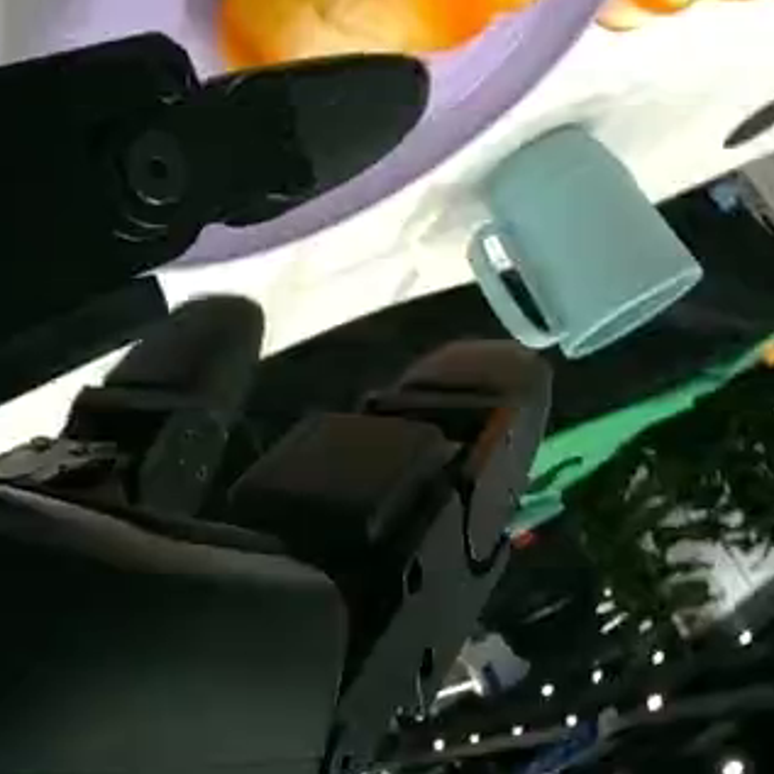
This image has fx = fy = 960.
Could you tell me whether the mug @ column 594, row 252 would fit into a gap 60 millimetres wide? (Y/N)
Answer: N.
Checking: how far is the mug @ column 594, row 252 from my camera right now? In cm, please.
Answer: Around 44.7 centimetres.
